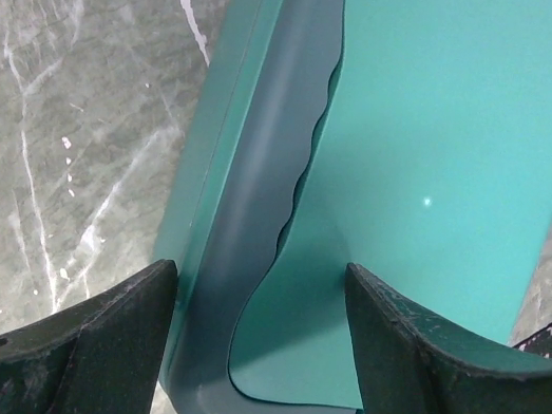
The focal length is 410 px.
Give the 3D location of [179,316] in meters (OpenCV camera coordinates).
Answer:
(-0.033, 0.037, 0.140)

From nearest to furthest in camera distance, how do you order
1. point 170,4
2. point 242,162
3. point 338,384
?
point 242,162 < point 338,384 < point 170,4

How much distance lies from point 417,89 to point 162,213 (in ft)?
0.61

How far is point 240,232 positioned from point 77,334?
6.5 cm

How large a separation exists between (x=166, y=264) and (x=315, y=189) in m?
0.06

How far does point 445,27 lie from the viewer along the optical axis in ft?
0.49

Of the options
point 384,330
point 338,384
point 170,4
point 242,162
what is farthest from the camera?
point 170,4

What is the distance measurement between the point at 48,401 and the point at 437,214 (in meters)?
0.14

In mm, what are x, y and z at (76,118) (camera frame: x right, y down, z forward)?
(-121, -54, 252)

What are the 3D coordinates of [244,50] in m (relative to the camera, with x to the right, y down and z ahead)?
(-0.012, -0.059, 0.157)

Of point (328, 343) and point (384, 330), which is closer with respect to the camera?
point (384, 330)

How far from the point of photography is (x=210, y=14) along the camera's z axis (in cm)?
26.9

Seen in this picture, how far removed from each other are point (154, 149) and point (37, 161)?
69mm

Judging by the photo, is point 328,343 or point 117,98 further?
point 117,98

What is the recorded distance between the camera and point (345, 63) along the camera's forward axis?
0.457 feet

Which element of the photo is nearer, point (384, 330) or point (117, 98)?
point (384, 330)

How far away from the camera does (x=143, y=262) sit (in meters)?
0.28

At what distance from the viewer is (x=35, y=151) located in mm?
247

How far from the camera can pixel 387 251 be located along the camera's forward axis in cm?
15.6

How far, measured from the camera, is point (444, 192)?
16.1cm

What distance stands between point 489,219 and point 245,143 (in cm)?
10.8

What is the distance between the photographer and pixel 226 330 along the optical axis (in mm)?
139

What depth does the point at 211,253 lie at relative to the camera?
0.14 meters
